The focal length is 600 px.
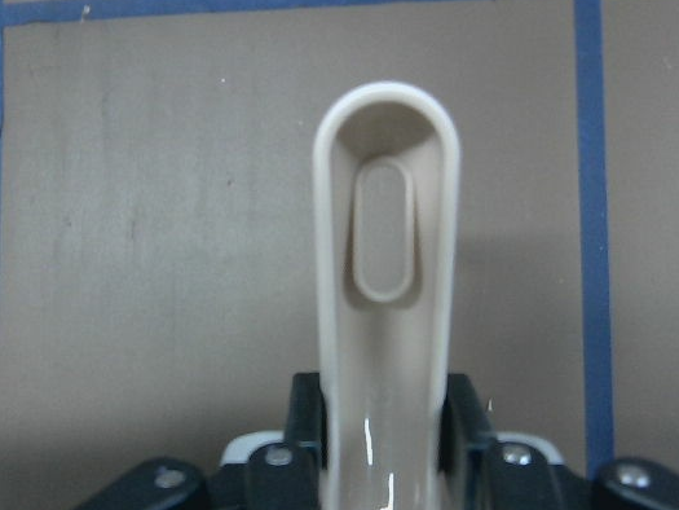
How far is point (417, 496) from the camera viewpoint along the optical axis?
0.160 m

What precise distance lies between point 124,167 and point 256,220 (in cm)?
5.8

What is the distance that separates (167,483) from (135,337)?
14.4 cm

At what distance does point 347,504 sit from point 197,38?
0.182 meters

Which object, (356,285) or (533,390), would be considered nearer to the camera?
(356,285)

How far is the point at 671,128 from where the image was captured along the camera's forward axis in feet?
0.716

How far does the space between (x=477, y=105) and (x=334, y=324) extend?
12.0 centimetres

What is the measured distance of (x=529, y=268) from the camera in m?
0.219

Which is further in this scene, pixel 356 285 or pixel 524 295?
pixel 524 295

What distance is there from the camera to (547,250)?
0.717 feet

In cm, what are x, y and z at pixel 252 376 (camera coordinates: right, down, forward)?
(-3.3, 4.6, 22.5)

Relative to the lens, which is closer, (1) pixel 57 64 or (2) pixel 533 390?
(2) pixel 533 390

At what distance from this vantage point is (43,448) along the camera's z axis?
0.758 ft

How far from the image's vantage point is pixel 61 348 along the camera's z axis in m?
0.234

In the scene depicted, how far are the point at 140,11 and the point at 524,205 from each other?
170 millimetres

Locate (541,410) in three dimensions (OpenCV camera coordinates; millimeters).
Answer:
(72, 56, 214)

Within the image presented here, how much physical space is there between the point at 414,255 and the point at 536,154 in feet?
0.250

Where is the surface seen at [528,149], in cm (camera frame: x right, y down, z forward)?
(7.0, -3.9, 22.3)

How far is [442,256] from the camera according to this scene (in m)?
0.161

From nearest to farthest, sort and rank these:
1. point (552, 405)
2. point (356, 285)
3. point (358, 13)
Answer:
point (356, 285) < point (552, 405) < point (358, 13)

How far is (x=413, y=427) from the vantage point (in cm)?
15.9

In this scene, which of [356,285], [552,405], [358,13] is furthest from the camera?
[358,13]

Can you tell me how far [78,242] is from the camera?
23.7cm
